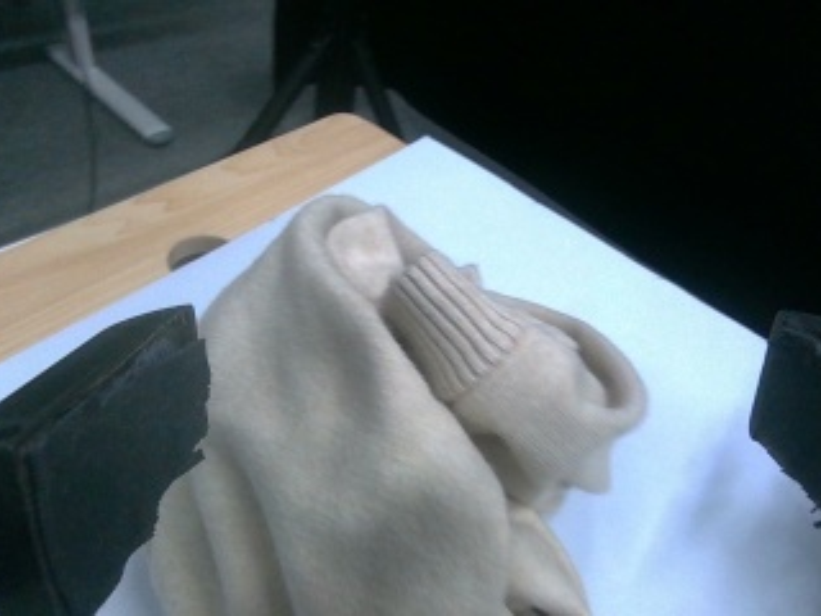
the ribbed cuff real width ... 41 millimeters
the ribbed cuff depth value ... 178 millimeters
